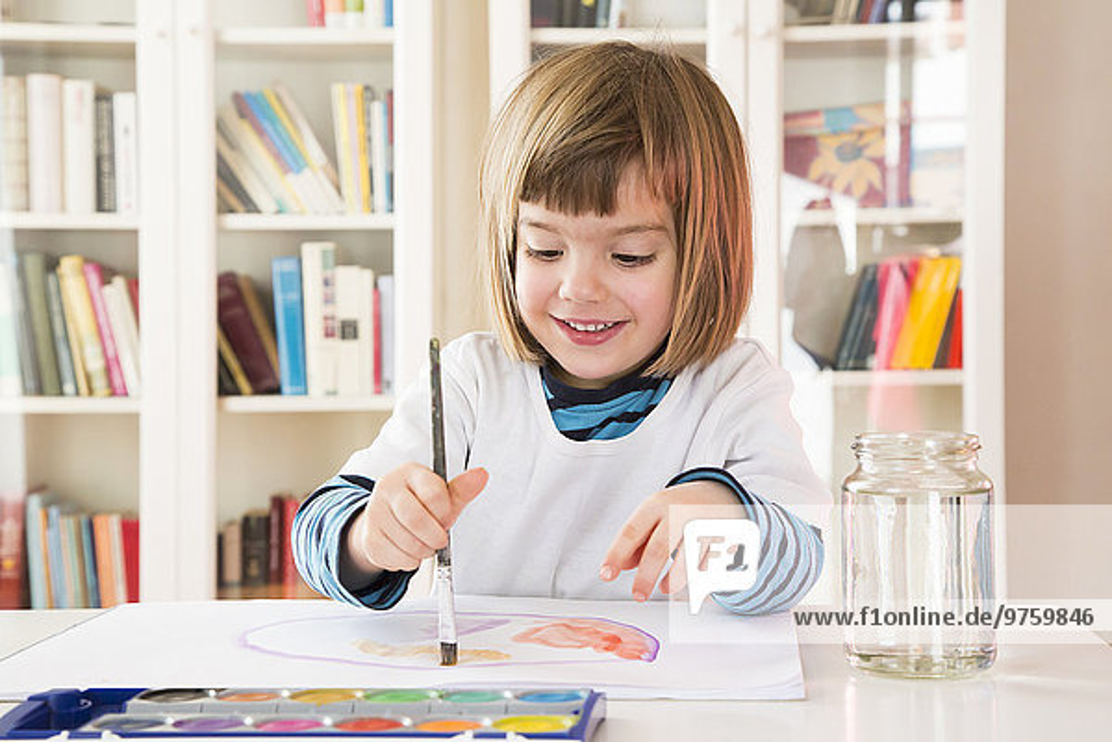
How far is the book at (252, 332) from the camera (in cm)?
226.0
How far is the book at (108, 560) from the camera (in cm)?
224.4
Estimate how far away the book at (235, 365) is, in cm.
225.8
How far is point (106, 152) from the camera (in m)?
2.232
